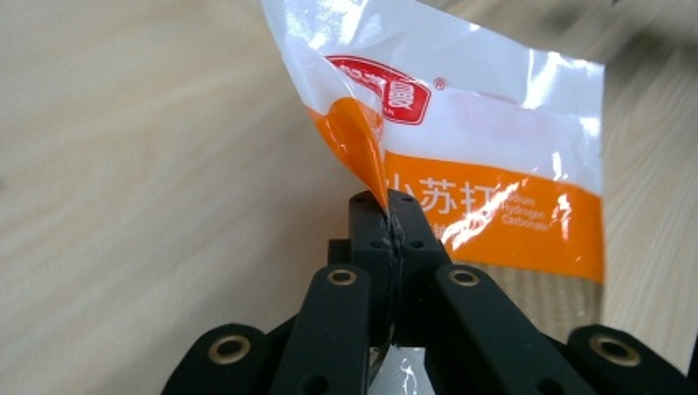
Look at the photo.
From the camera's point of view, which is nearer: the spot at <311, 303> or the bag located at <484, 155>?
the spot at <311, 303>
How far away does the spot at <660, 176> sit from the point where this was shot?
0.225m
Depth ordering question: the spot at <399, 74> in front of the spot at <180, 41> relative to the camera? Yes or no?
yes
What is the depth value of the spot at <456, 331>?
0.061m
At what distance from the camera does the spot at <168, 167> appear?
0.157m
